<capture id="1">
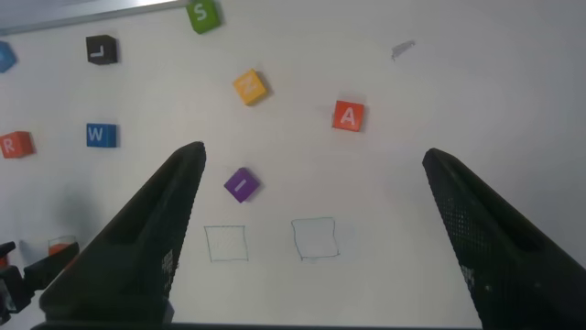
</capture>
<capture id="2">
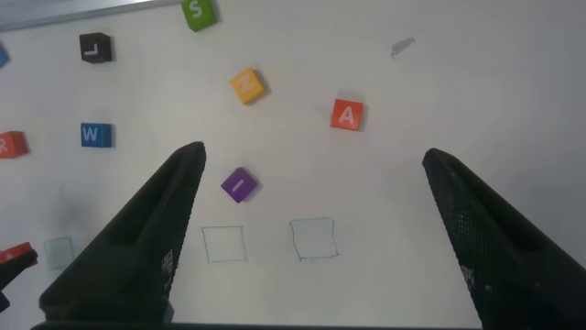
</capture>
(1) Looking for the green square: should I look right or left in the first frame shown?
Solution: left
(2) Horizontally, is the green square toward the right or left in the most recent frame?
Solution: left
